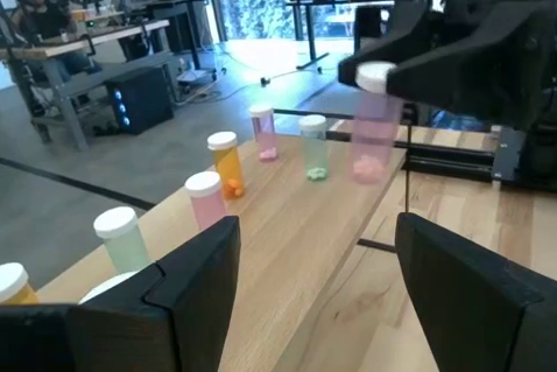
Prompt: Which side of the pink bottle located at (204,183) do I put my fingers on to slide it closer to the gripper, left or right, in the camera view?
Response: Left

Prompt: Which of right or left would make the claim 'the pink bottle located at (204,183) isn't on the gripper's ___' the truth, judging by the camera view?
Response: Right

